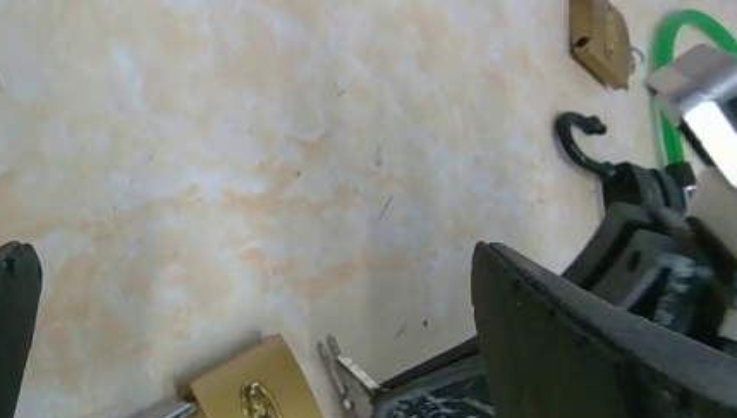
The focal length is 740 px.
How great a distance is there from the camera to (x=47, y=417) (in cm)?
22.0

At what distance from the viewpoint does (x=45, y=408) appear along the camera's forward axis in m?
0.220

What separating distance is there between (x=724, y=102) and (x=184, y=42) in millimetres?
188

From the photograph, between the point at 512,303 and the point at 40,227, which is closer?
the point at 512,303

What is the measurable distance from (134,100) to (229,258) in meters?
0.070

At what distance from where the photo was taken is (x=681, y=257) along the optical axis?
0.244 m

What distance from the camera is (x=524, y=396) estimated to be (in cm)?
12.6

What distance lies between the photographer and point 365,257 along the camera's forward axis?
33.7 centimetres

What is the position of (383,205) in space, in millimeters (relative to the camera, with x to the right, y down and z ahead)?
(6, -2, 354)

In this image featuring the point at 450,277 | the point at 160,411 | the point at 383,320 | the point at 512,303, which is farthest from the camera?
the point at 450,277

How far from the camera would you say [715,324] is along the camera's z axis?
236mm

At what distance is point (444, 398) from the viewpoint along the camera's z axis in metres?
0.284

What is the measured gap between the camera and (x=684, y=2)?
713 mm

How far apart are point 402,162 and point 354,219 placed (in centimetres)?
4.9

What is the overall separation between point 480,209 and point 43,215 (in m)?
0.241

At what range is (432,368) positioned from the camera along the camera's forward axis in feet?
0.947

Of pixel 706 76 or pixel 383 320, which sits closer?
pixel 706 76

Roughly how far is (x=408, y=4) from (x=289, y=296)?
18.6cm

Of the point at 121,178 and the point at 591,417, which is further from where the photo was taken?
the point at 121,178

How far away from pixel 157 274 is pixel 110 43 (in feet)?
0.287

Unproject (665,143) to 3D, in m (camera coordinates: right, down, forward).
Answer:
(0.217, -0.050, 0.589)

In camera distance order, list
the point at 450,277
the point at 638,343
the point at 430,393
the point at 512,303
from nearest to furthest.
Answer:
the point at 638,343 → the point at 512,303 → the point at 430,393 → the point at 450,277

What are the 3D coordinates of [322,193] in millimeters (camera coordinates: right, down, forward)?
(-21, -7, 326)
